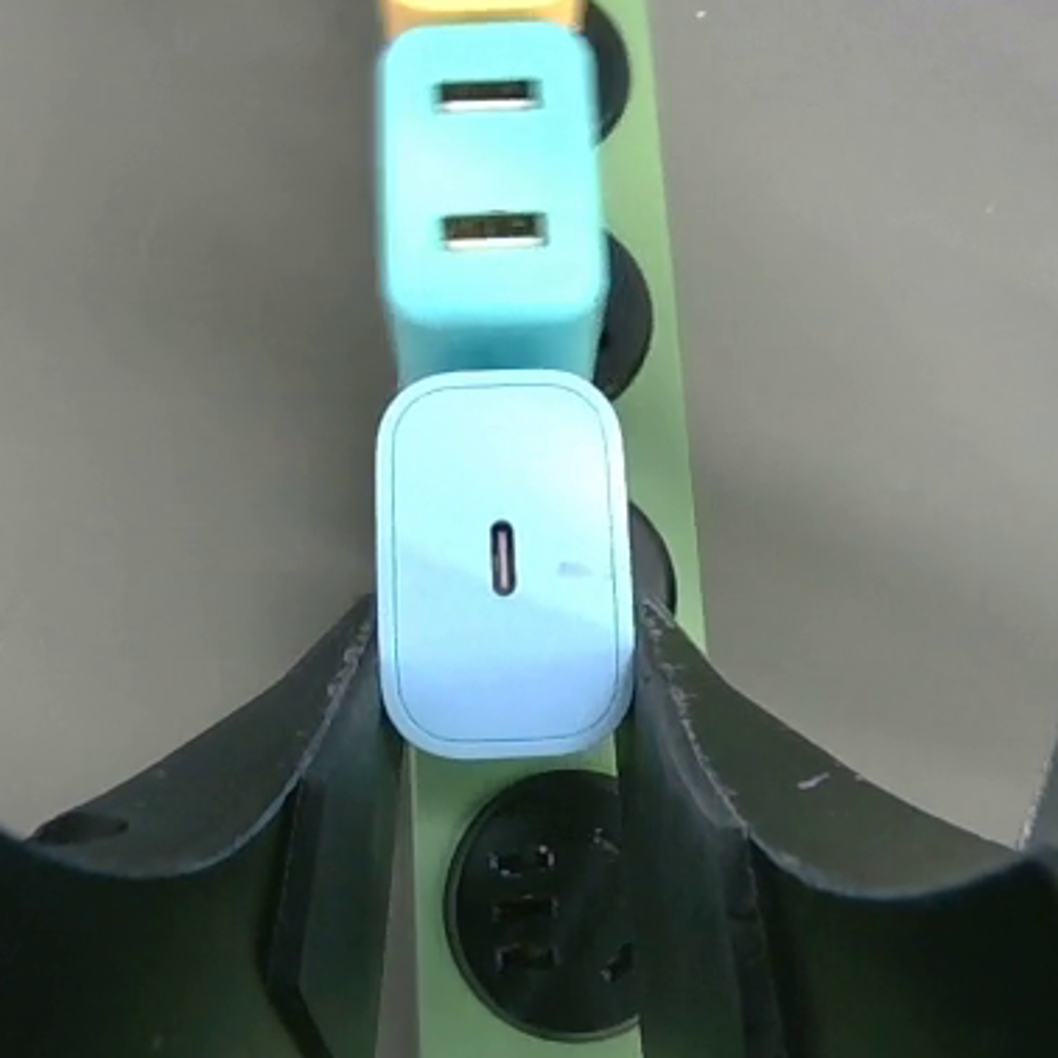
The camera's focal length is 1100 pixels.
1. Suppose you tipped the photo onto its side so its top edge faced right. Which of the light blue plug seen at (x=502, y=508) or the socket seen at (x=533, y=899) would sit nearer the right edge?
The light blue plug.
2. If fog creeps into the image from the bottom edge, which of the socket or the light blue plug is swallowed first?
The socket.
